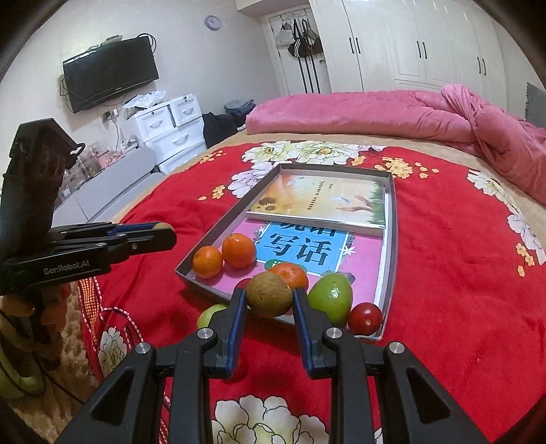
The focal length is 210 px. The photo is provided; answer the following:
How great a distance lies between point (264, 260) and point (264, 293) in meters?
0.146

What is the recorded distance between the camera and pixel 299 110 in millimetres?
699

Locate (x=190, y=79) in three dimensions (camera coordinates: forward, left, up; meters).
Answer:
(1.525, 0.809, 1.595)

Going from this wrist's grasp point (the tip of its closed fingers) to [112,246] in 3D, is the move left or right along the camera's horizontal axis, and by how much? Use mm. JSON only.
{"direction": "left", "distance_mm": 106}

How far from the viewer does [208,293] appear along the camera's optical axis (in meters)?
0.203

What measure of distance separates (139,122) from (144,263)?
1.245 metres

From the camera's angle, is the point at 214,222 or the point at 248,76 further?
the point at 248,76

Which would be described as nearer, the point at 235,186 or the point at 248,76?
the point at 235,186

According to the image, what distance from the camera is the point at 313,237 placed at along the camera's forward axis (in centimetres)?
26.5

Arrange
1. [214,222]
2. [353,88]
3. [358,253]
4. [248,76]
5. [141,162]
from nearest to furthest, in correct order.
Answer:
[358,253]
[214,222]
[141,162]
[353,88]
[248,76]

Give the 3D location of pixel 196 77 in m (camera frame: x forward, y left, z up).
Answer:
(1.574, 0.768, 1.660)

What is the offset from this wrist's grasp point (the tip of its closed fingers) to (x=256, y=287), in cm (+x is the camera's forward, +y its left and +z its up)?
(-2.0, 0.9, 1.1)

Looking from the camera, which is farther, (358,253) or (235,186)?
(235,186)

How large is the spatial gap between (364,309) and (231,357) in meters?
0.114

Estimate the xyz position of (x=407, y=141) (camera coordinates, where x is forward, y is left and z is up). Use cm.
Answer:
(51.0, -43.4, 31.1)

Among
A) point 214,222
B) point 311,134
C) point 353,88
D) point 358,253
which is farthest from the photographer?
point 353,88

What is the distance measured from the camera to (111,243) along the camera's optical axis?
0.368ft

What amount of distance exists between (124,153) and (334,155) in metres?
1.292

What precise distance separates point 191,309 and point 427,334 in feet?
0.816

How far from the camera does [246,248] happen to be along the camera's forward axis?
235 mm

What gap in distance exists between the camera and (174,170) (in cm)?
67.1

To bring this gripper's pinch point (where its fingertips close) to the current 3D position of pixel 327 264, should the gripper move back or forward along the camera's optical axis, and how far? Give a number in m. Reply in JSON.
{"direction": "forward", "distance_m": 0.100}

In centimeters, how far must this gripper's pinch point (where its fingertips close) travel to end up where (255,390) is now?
9.6

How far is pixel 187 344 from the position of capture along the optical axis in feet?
0.223

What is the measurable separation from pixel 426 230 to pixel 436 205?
69mm

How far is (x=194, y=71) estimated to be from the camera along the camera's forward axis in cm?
152.2

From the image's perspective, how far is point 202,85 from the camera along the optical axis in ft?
5.478
